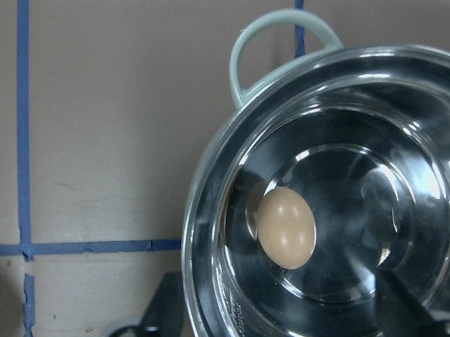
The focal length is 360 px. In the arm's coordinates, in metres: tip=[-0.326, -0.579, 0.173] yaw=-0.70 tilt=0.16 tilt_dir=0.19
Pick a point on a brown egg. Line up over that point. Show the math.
Brown egg: pixel (285, 221)
Where the gripper would land: (248, 230)
Offset right in the image ≈ 0.026 m
Offset up in the image ≈ 0.011 m
Image right, in the arm's axes = (cos(yaw), sin(yaw)) = (cos(-0.70), sin(-0.70)) = (0.765, -0.644)
Image up, in the arm's axes = (-sin(yaw), cos(yaw)) = (0.644, 0.765)
Move = offset right · image right + offset up · image up = 0.026 · (0.765, -0.644) + 0.011 · (0.644, 0.765) = (0.027, -0.008) m
Goal = tip + move = (-0.326, -0.579) + (0.027, -0.008) = (-0.299, -0.587) m
Length of the move = √(0.027² + (-0.008)²) = 0.028 m
Lined up before moving (within 0.02 m)? 0.028 ≥ 0.02, so no
